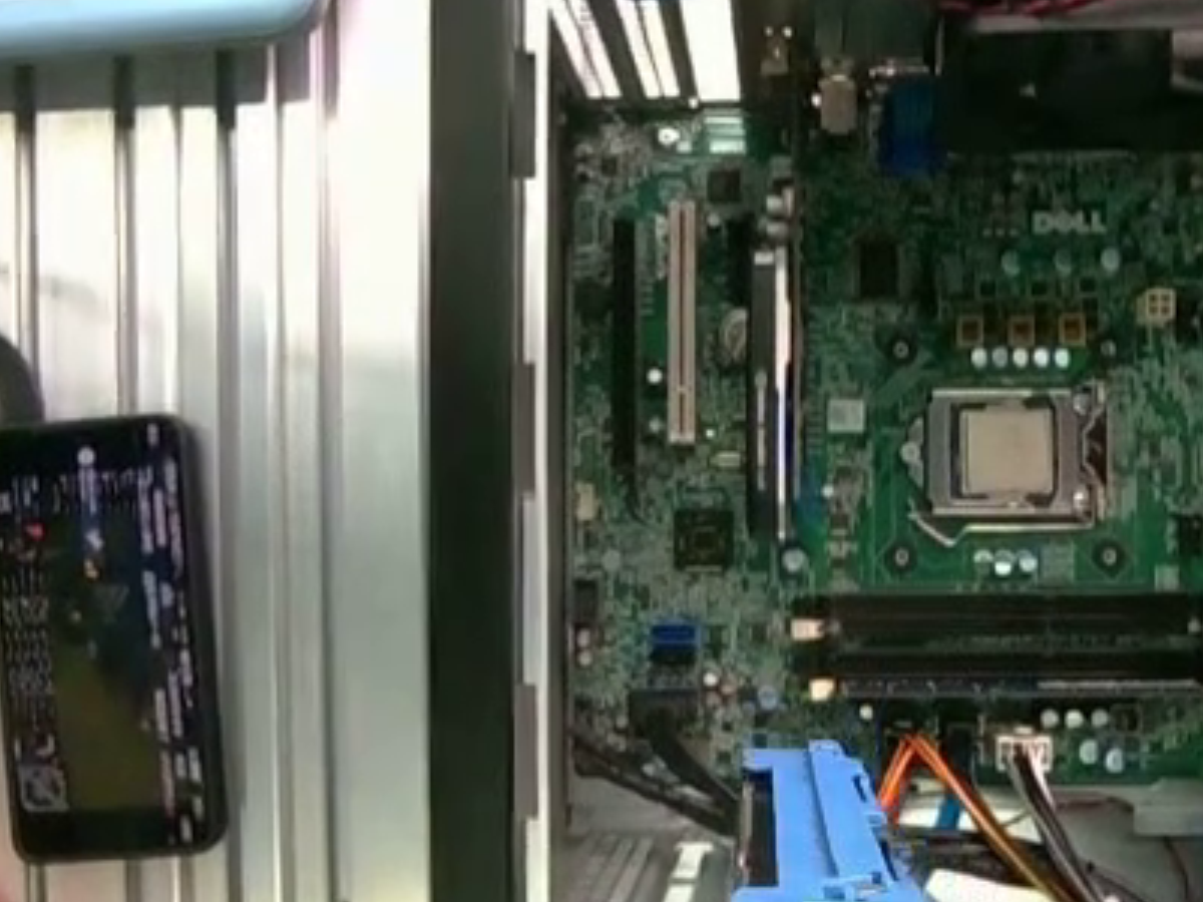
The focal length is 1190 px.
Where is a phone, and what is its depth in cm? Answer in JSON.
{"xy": [97, 521], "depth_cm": 44.2}
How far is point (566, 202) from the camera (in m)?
0.431
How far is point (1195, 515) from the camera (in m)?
0.420
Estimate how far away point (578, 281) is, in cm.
43.2
